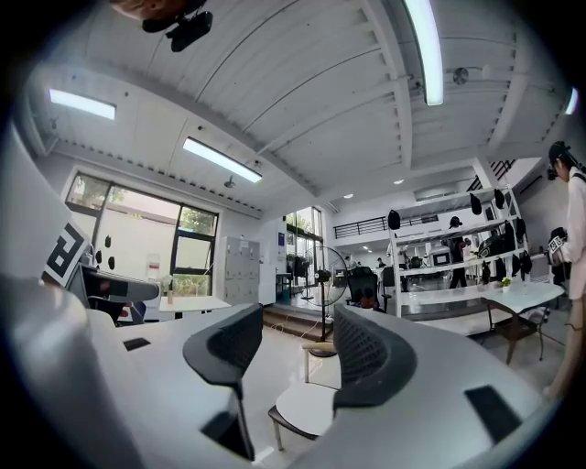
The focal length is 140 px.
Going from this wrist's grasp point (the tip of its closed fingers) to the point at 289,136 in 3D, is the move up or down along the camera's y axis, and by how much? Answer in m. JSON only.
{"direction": "up", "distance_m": 1.457}

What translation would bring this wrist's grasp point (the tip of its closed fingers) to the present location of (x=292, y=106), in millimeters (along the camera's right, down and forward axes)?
(-30, -1592, 1207)

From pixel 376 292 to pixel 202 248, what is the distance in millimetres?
3858

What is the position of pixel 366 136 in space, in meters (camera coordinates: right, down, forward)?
(1.057, -1.458, 1.678)

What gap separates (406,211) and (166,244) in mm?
4508

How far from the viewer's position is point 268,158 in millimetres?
1982

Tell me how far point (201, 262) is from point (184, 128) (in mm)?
2826

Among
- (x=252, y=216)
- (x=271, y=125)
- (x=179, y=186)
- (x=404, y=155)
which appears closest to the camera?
(x=271, y=125)

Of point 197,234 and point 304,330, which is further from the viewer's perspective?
point 197,234

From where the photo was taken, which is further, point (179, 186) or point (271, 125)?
point (179, 186)

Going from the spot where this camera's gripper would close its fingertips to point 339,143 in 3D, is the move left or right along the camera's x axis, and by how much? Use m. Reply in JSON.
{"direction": "right", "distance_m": 0.674}

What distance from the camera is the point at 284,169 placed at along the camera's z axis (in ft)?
7.396

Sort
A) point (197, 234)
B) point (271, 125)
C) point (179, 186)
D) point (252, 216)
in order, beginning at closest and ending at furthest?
point (271, 125) → point (179, 186) → point (197, 234) → point (252, 216)

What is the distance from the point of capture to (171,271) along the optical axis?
2.372 m

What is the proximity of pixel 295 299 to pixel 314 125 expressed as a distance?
4116 mm

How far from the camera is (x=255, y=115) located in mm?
1397

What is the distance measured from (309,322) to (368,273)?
4.650 ft

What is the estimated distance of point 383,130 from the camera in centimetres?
152.5

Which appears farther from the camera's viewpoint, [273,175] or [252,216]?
[252,216]

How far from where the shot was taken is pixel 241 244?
10.212 feet

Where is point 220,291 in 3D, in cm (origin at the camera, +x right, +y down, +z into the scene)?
(-162.1, 122.4, 265.2)

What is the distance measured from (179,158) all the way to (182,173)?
458 mm

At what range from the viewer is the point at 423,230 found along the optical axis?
212.96 inches

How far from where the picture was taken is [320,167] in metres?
2.400

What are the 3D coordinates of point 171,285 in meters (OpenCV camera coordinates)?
(-2.701, 1.101, 2.328)

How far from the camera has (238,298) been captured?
2.802 m

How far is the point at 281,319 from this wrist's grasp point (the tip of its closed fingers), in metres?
3.138
